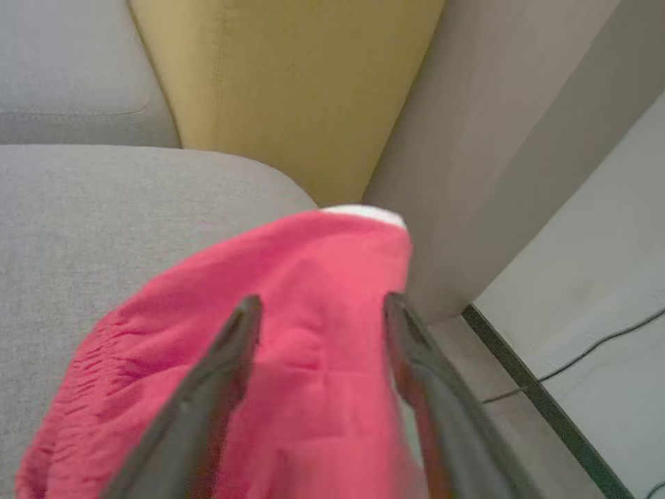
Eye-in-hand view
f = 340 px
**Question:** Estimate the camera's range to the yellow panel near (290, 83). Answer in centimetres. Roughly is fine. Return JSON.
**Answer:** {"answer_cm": 42}

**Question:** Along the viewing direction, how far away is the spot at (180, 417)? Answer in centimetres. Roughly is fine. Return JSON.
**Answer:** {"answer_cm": 6}

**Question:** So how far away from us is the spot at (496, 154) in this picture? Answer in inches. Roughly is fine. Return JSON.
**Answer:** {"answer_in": 17}

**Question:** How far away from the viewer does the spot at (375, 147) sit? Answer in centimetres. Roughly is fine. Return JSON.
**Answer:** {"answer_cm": 56}

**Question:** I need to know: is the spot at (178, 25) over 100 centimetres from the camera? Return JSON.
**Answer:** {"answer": false}

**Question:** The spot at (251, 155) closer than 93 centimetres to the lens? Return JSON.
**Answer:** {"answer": true}

